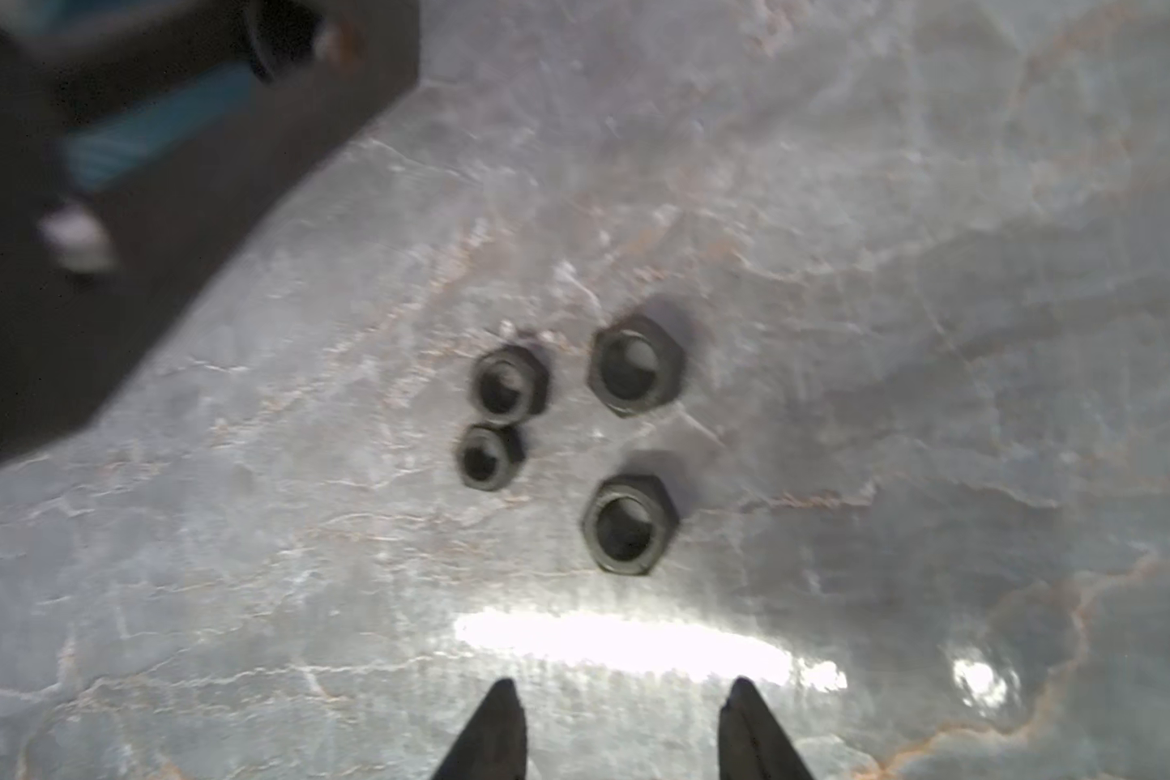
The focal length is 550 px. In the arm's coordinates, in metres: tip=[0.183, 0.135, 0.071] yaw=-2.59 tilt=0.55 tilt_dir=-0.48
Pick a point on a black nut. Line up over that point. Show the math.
Black nut: at (631, 517)
Where the gripper would land: (679, 602)
Gap right in the picture ≈ -0.013 m
Gap up in the picture ≈ 0.022 m
Picture right, in the arm's axes = (cos(yaw), sin(yaw)) = (cos(-2.59), sin(-2.59)) = (-0.852, -0.524)
Picture up, in the arm's axes = (-sin(yaw), cos(yaw)) = (0.524, -0.852)
Move = gap right × picture right + gap up × picture up = -0.013 × (-0.852, -0.524) + 0.022 × (0.524, -0.852) = (0.023, -0.012) m
New position = tip + move = (0.183, 0.135) + (0.023, -0.012) = (0.206, 0.123) m
Length of the move = √(0.023² + (-0.012)²) = 0.026 m
Lined up to begin with (within 0.02 m)? 0.026 ≥ 0.02, so no
